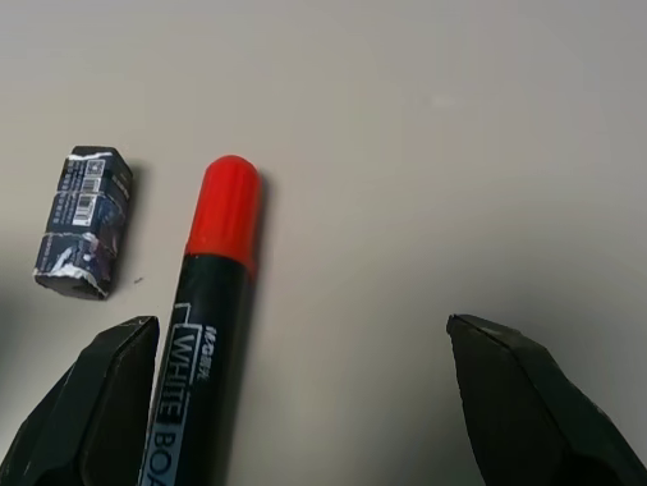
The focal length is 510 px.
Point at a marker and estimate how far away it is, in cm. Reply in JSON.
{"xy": [177, 475], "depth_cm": 10.6}
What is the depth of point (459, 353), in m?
0.114
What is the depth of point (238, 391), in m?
0.126
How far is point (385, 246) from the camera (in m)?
0.134
